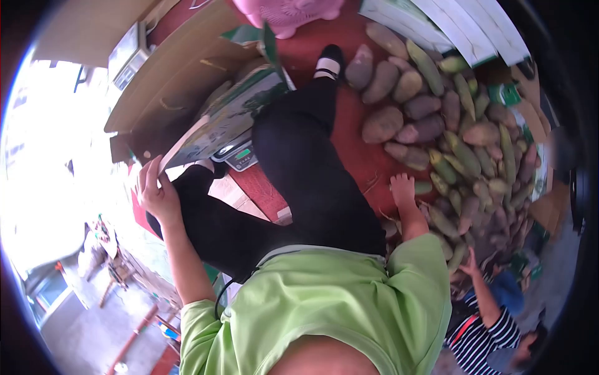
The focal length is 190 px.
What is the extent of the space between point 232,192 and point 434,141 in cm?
82.8

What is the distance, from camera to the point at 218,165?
2.191ft

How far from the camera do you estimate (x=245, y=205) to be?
2.504 ft

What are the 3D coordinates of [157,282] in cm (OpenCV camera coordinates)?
(-123.9, 86.8, 124.7)

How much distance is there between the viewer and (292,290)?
0.761ft

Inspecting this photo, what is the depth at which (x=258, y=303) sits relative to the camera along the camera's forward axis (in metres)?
0.233

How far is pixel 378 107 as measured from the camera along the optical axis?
0.523 meters

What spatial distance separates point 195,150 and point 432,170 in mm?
782

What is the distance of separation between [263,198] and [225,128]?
0.376 metres

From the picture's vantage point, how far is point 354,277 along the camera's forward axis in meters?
0.231

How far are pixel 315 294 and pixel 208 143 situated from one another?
426 millimetres

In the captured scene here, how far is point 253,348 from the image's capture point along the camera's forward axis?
6.22 inches

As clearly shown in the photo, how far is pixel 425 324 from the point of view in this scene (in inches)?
5.07

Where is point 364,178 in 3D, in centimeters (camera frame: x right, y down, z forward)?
(24.5, -2.9, 64.1)

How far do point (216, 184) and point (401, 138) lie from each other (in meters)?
0.731

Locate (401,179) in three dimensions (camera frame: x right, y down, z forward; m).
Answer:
(0.351, -0.023, 0.560)

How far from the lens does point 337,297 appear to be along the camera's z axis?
19.7 centimetres
